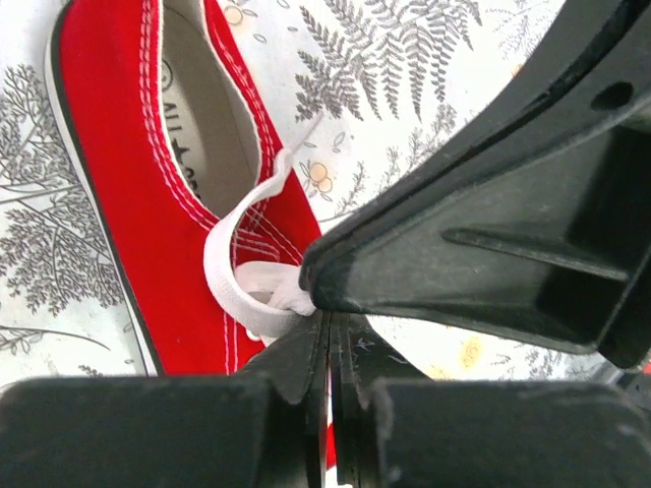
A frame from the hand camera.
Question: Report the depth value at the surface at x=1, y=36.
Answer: 0.153m

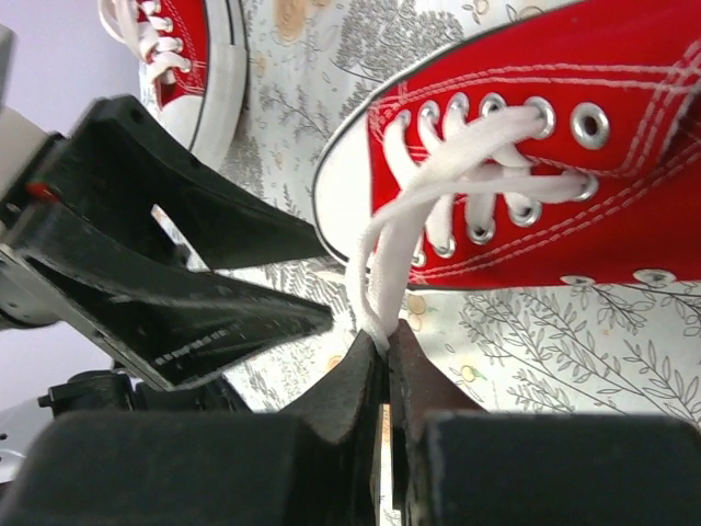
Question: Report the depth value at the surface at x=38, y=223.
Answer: 0.168m

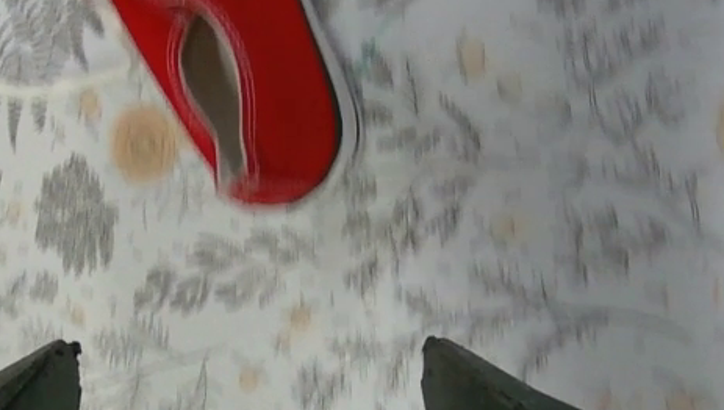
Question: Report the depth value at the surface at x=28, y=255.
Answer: 0.357m

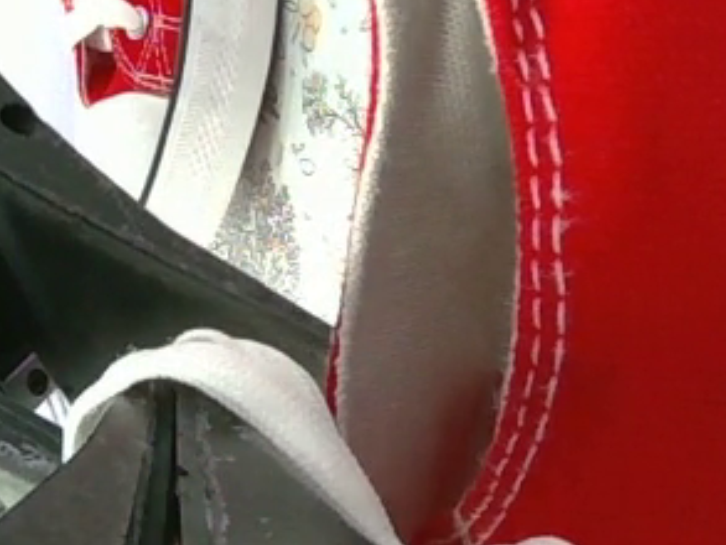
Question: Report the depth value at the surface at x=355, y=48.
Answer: 0.272m

